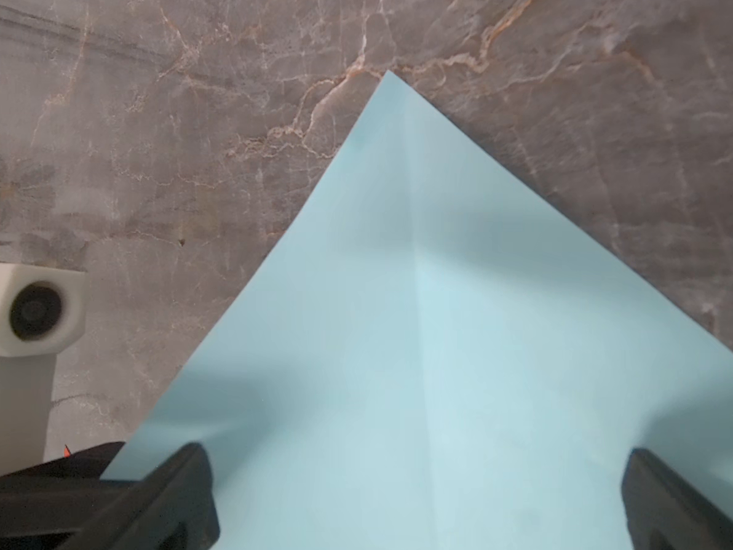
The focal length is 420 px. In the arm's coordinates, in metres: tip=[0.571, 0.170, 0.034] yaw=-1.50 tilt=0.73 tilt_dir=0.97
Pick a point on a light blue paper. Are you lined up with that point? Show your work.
Light blue paper: pixel (423, 391)
Spot straight below the gripper: (459, 434)
Gap right in the picture ≈ -0.011 m
Gap up in the picture ≈ 0.010 m
Picture right, in the arm's axes = (cos(yaw), sin(yaw)) = (cos(-1.50), sin(-1.50)) = (0.071, -0.997)
Picture up, in the arm's axes = (-sin(yaw), cos(yaw)) = (0.997, 0.071)
Move = gap right * picture right + gap up * picture up = -0.011 * (0.071, -0.997) + 0.010 * (0.997, 0.071) = (0.009, 0.012) m
Target = tip + move = (0.571, 0.170) + (0.009, 0.012) = (0.580, 0.182) m
Distance to move = sqrt(0.009^2 + 0.012^2) = 0.015 m
Lined up (within 0.02 m)? 0.015 < 0.02, so yes
